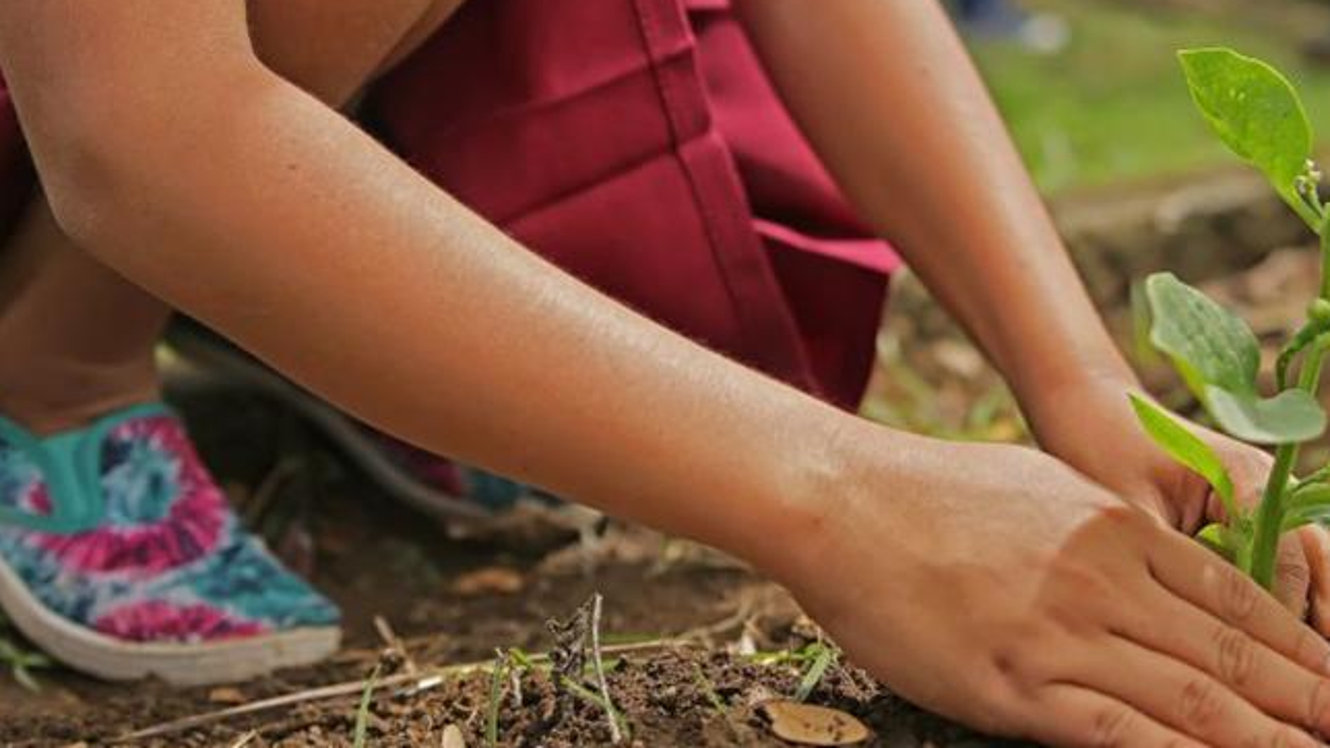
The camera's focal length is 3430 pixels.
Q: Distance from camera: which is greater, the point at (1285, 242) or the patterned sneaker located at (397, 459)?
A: point at (1285, 242)
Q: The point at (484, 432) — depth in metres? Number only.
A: 0.87
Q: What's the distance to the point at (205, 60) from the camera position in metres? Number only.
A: 0.86
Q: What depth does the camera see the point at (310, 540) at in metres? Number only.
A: 1.26
